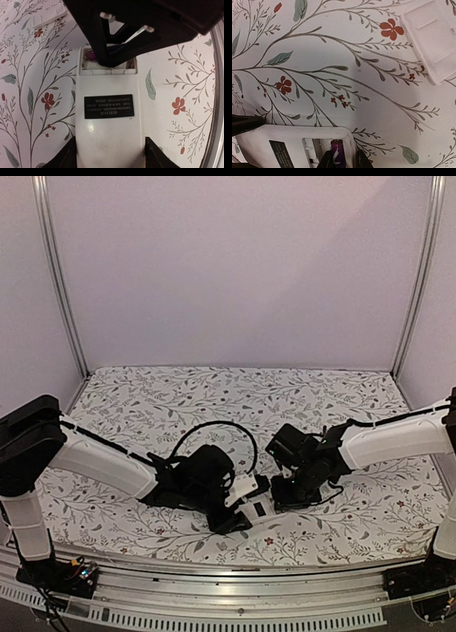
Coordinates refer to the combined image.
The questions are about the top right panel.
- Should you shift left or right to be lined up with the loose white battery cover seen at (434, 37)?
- Pretty sure it's right.
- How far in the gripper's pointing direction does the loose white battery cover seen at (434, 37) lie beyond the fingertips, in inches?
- I'd say 0.3 in.
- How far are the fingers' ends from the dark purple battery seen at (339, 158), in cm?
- The dark purple battery seen at (339, 158) is 1.4 cm away.
